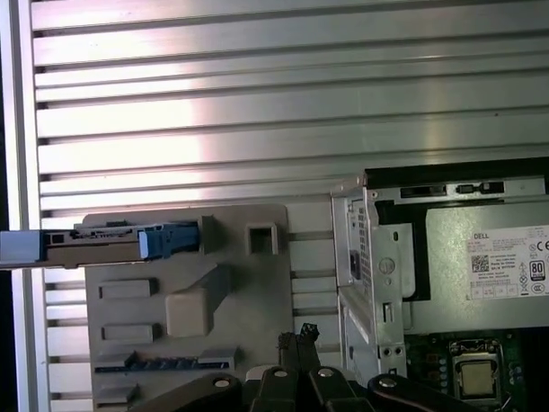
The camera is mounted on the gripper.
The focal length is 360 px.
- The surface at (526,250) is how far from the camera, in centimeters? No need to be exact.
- 21 cm.
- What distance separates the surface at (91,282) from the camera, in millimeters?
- 373 mm.
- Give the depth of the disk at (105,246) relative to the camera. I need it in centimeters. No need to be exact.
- 23 cm.
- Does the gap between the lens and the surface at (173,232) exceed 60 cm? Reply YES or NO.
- NO.
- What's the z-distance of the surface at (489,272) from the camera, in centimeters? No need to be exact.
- 21 cm.
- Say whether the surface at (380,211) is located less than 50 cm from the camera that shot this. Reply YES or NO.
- YES.
